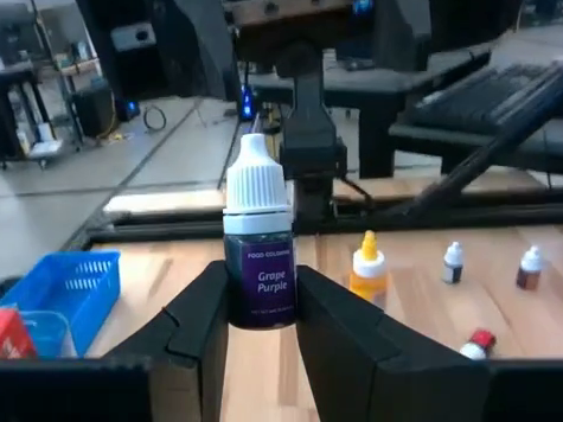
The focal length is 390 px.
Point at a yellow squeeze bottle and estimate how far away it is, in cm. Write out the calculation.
Pixel: (369, 279)
Opposite edges: (352, 267), (387, 270)
Apparent span = sqrt((387 - 352)^2 + (270 - 267)^2) = 35 px
Real span ≈ 3.1 cm
Distance from the camera = focal length * real span / apparent span = 390 * 3.1 / 35 = 34.5 cm
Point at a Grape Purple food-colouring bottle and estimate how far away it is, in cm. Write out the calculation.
Pixel: (258, 238)
Opposite edges: (252, 134), (264, 329)
Apparent span = sqrt((264 - 252)^2 + (329 - 134)^2) = 195 px
Real span ≈ 5.0 cm
Distance from the camera = focal length * real span / apparent span = 390 * 5.0 / 195 = 10.0 cm
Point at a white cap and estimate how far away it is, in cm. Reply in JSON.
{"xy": [453, 256], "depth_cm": 42.8}
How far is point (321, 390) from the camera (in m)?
0.083
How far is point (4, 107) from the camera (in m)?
3.687
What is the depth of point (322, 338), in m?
0.081
